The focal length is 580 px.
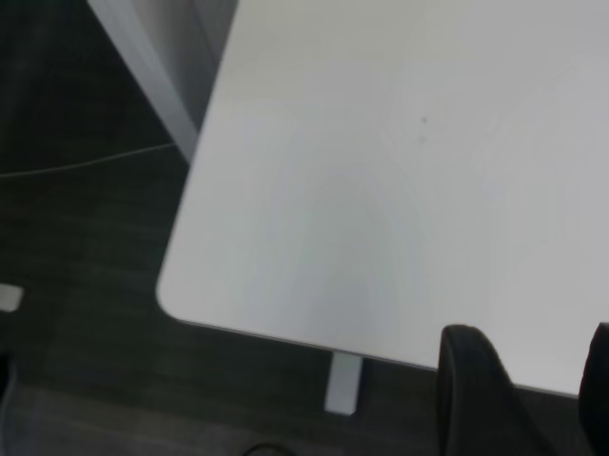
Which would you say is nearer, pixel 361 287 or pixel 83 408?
pixel 361 287

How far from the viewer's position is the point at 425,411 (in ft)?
4.660

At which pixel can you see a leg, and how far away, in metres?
[344,382], 1.463 metres

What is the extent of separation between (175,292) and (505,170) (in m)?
0.332

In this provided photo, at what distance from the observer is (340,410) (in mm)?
1439

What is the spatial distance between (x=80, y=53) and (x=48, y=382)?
3.525 ft

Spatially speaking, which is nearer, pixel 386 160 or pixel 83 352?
pixel 386 160

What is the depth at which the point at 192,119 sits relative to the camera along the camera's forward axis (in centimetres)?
68.4

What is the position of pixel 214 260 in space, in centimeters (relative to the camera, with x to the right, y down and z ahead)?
(-9.2, 2.5, 55.7)

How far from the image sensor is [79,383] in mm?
1549

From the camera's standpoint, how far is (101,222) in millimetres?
1709

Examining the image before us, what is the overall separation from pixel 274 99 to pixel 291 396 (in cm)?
101.8

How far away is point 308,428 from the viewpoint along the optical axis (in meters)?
1.437

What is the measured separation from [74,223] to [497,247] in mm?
1471

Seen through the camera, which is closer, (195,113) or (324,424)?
(195,113)

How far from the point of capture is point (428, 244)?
0.535 metres

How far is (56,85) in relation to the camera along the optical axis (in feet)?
6.286

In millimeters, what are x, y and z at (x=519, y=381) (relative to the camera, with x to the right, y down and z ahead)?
(171, 121, 485)
